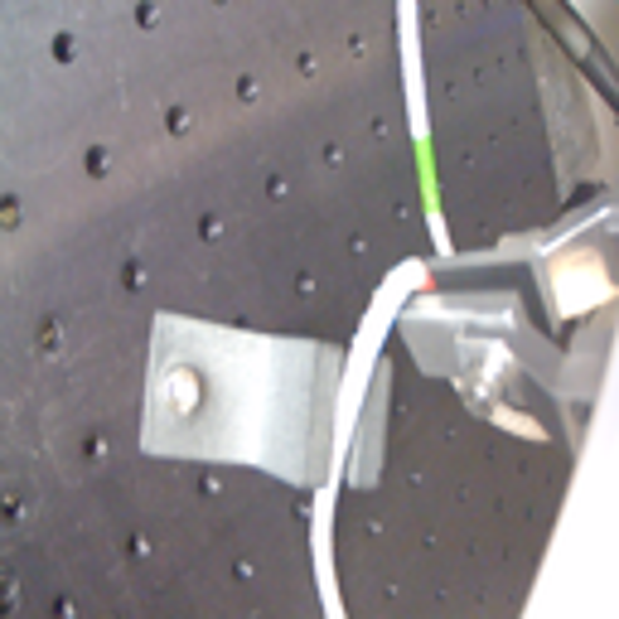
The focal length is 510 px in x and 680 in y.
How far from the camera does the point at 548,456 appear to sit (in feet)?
0.852

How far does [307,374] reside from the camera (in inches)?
5.08

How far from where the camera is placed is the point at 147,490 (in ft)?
0.421

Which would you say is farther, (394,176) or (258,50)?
(394,176)

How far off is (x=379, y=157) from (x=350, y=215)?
2.2 centimetres

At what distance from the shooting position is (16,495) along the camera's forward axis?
0.109 m

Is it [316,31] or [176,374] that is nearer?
[176,374]

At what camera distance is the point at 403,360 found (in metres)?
0.186

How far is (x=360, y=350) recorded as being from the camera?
13.2 centimetres

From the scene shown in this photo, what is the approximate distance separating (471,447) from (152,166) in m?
0.158

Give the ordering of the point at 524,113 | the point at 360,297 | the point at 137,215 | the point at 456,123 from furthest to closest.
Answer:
the point at 524,113, the point at 456,123, the point at 360,297, the point at 137,215

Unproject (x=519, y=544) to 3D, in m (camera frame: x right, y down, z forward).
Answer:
(0.109, 0.092, 0.244)

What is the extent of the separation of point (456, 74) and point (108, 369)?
168 millimetres

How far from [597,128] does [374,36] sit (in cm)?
60.8

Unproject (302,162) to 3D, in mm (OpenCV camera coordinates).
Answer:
(-4, -36, 158)

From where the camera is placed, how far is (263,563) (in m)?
0.150

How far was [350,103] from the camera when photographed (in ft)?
0.557

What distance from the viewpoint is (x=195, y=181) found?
136 mm

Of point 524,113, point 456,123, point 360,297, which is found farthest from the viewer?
point 524,113

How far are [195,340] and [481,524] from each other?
0.155 metres

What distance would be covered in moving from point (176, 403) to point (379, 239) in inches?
3.41

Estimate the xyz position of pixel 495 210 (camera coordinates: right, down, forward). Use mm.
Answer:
(84, -36, 224)

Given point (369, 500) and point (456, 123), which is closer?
point (369, 500)
